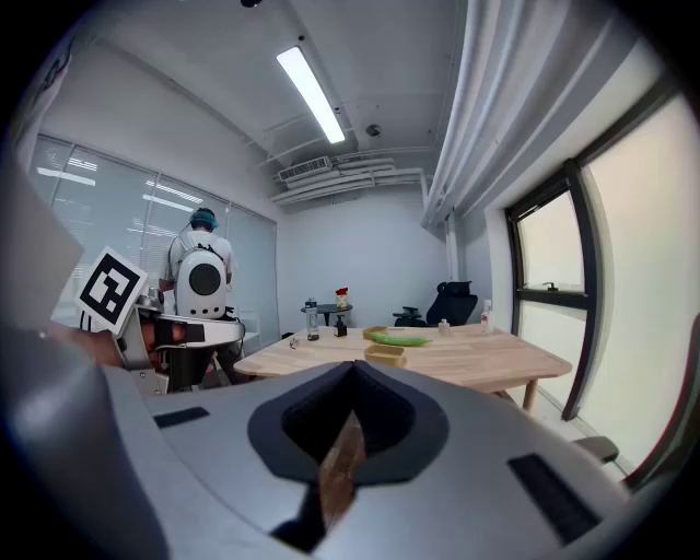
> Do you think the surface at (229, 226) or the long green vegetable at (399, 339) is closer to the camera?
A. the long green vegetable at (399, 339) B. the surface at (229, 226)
A.
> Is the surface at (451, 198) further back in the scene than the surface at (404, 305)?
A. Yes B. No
B.
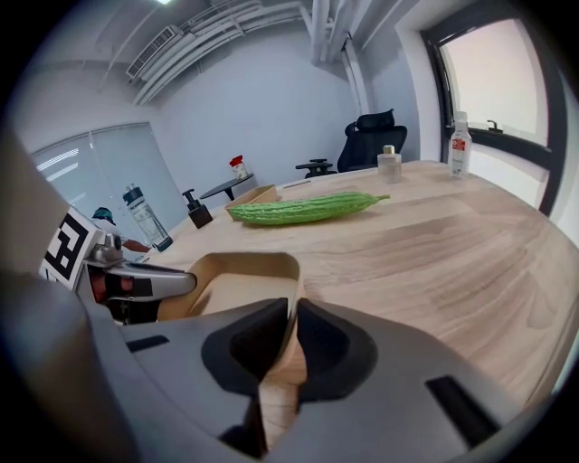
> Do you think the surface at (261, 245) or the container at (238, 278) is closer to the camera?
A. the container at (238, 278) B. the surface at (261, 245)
A.
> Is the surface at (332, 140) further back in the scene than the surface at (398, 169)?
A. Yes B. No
A.
